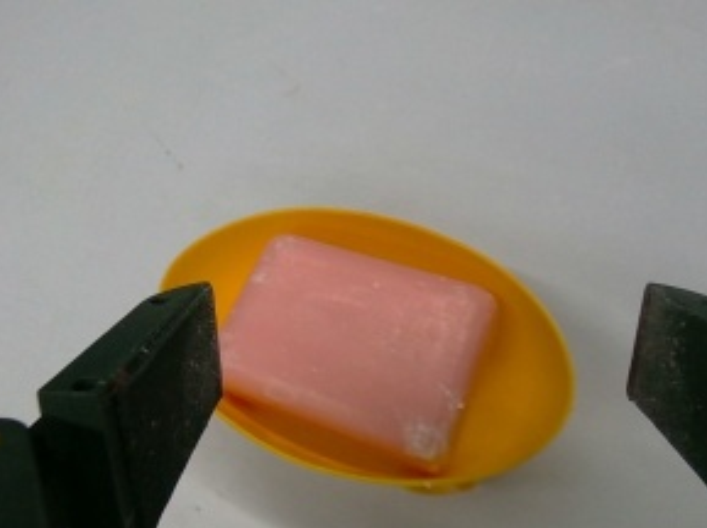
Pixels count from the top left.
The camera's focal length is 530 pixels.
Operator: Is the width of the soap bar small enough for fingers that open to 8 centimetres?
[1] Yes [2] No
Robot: 1
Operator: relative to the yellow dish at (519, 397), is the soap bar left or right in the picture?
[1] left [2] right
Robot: 1
